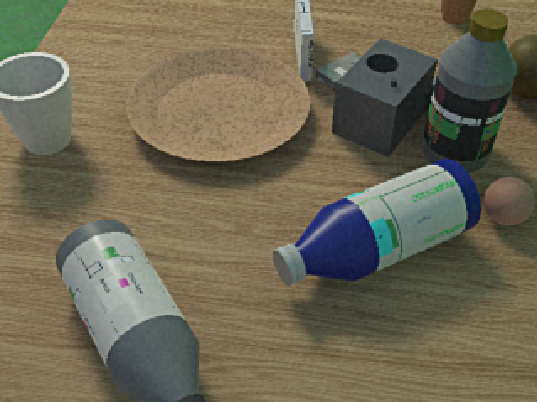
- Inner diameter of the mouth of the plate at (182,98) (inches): 7.1
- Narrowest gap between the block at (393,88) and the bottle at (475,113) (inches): 0.7
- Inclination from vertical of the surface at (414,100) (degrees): 1
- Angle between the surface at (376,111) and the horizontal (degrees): 90
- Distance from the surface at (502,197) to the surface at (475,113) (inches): 3.1
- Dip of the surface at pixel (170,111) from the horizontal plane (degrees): 0
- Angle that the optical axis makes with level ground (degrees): 46
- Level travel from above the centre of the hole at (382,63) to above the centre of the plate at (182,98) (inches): 6.3
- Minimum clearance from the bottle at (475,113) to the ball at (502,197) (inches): 1.6
